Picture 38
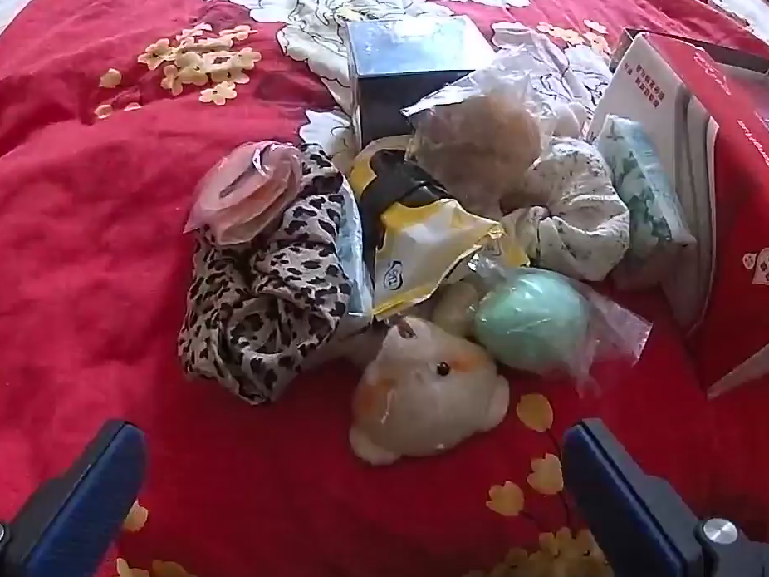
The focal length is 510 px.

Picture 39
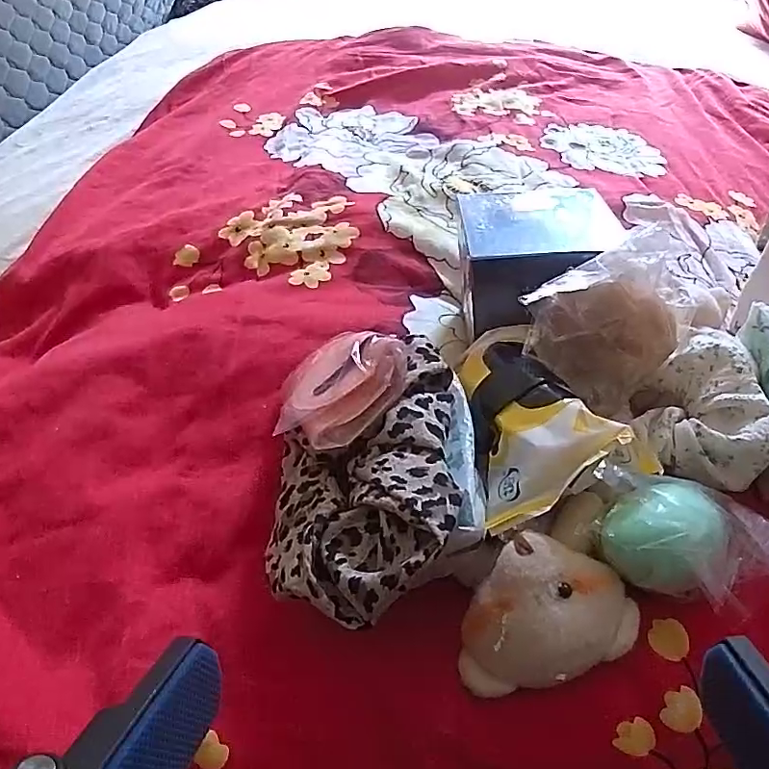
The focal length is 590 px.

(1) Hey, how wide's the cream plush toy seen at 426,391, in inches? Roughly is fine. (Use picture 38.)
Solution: 2
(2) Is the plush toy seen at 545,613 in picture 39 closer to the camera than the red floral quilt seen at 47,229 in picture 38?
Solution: Yes
